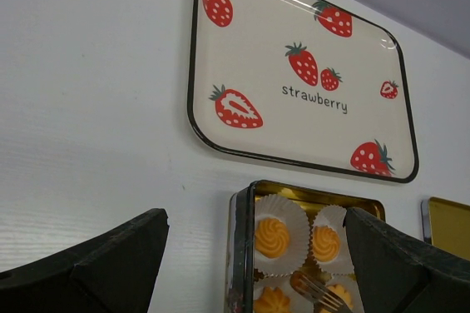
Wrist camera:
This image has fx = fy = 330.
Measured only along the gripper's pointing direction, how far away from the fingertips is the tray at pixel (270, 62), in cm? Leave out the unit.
29.4
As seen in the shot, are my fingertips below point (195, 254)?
no
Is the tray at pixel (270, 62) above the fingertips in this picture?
yes
